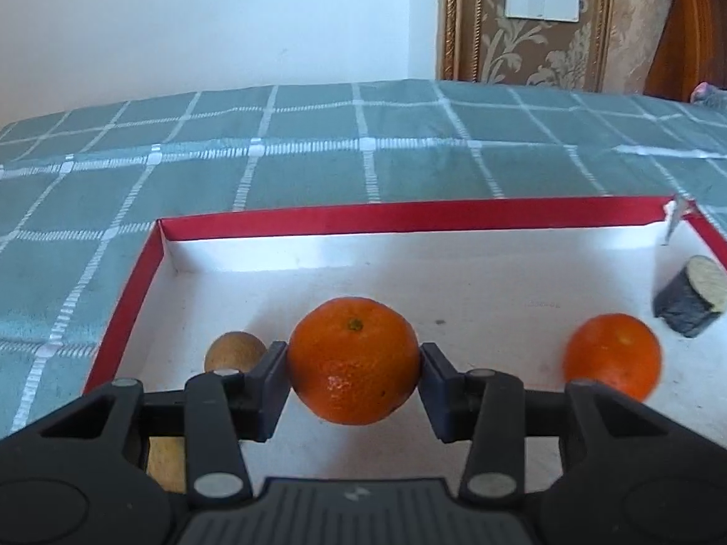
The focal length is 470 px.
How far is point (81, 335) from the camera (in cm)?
21.0
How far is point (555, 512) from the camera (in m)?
0.05
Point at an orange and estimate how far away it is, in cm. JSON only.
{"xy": [353, 351], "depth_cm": 13.2}
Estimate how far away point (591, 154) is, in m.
0.38
